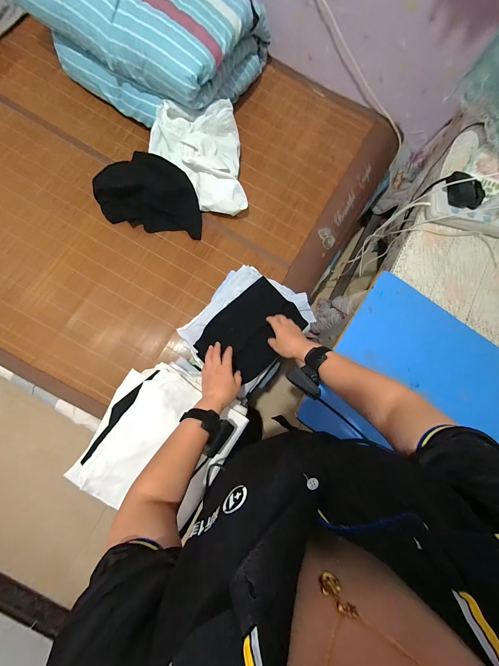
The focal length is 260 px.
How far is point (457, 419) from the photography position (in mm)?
605

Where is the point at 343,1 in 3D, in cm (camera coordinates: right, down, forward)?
(29.7, -104.9, 81.0)

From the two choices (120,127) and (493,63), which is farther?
(120,127)

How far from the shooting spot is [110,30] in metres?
0.714

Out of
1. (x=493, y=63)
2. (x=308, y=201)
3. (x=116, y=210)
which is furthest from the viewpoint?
(x=308, y=201)

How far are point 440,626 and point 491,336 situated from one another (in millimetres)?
710

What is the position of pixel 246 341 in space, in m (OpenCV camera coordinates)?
(-0.008, 0.021, 0.668)

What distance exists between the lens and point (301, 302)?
0.704m

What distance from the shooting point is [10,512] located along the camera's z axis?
1.180 m

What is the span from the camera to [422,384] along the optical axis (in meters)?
0.584

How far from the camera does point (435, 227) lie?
641 mm

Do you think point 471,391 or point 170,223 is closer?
point 471,391

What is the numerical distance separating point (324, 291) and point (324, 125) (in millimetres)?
707

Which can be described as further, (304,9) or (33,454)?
(33,454)

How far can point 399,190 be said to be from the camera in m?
1.158

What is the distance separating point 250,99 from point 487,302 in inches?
43.46

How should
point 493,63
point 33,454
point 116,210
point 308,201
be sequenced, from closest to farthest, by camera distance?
point 493,63, point 116,210, point 308,201, point 33,454

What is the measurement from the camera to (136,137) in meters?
0.940

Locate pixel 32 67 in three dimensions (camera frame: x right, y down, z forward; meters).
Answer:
(-0.778, -0.950, 0.916)

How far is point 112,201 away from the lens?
848mm

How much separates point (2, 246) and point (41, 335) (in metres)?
0.335

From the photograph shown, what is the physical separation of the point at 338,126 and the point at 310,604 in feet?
4.434

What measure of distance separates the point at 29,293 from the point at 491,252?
1348mm
